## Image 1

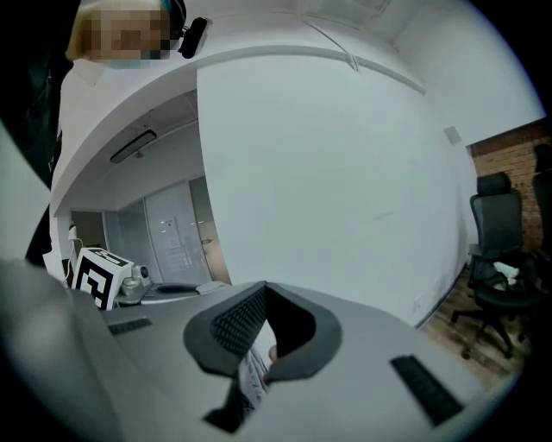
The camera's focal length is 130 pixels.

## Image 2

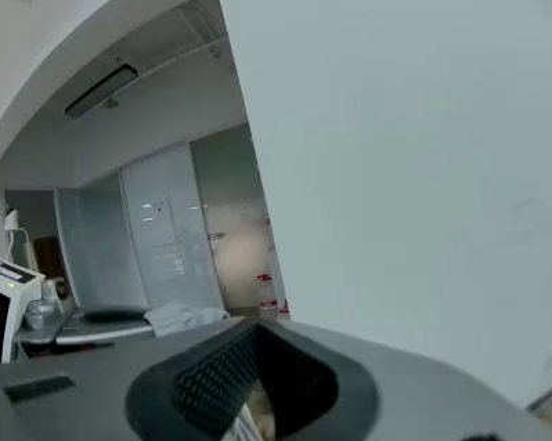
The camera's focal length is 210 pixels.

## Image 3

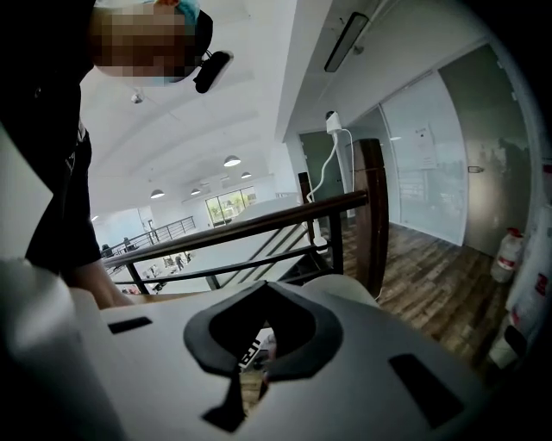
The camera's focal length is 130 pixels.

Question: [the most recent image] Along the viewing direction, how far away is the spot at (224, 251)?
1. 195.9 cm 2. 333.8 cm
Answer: 1

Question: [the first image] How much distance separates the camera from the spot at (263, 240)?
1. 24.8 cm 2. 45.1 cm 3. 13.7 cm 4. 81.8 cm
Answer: 2

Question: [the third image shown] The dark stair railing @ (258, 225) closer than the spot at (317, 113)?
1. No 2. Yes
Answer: 2

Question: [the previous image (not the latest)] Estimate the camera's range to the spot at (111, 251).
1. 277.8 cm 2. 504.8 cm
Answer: 1

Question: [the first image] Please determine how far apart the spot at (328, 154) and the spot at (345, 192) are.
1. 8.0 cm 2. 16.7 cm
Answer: 2

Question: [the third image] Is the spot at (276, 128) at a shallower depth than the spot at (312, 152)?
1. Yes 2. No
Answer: 1

